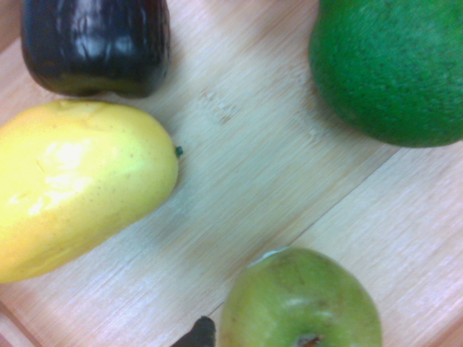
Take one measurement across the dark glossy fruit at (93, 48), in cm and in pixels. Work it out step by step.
Real size ≈ 5.8 cm
Edges: (22, 48), (169, 48)
Apparent size = 169 − 22 = 147 px
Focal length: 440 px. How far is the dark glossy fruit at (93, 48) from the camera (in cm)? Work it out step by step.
Depth = focal length × real size / apparent size = 440 × 5.8 / 147 = 17.4 cm
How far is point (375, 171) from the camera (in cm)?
23.3
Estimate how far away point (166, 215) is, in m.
0.227
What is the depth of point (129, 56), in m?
0.172
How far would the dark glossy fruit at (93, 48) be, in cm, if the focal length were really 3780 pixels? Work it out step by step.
Depth = focal length × real size / apparent size = 3780 × 5.8 / 147 = 149.1 cm
